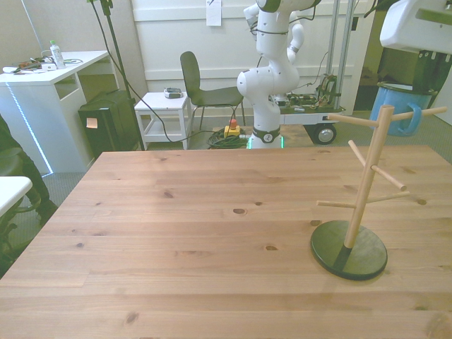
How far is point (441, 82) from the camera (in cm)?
47.2
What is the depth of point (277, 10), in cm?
83.1
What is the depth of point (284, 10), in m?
0.839
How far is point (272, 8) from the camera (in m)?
0.811
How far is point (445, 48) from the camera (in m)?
0.452
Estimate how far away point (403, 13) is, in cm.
42.8
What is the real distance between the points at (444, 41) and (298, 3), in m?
0.487
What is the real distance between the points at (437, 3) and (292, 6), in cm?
47.6
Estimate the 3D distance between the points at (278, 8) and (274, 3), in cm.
2.5
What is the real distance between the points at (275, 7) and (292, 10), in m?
0.068
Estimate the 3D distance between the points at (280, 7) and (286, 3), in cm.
2.0
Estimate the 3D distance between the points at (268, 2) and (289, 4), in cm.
6.8
